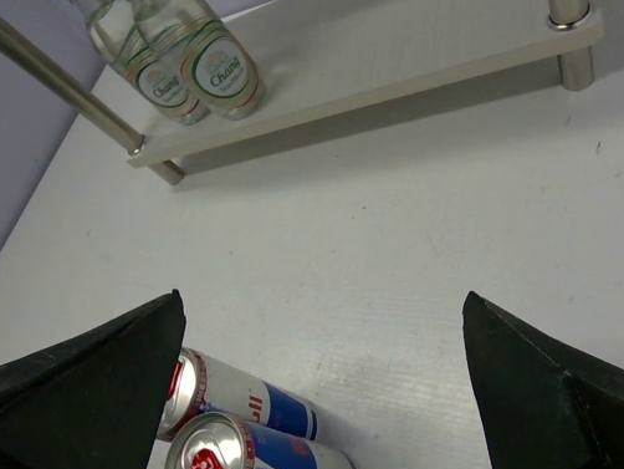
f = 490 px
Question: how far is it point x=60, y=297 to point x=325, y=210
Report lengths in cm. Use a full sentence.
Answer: The Euclidean distance from point x=60, y=297 to point x=325, y=210 measures 38.8 centimeters.

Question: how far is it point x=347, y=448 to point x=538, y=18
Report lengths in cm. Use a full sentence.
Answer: The Euclidean distance from point x=347, y=448 to point x=538, y=18 measures 34.5 centimeters.

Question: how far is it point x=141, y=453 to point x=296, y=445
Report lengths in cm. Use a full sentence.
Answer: The Euclidean distance from point x=141, y=453 to point x=296, y=445 measures 17.0 centimeters.

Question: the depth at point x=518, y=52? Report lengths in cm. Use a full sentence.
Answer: The depth of point x=518, y=52 is 35.5 centimeters.

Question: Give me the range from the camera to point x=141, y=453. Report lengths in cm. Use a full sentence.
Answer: The distance between the lens and point x=141, y=453 is 12.0 centimeters.

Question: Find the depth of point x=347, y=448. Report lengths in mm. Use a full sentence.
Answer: The camera sees point x=347, y=448 at a depth of 342 millimeters.

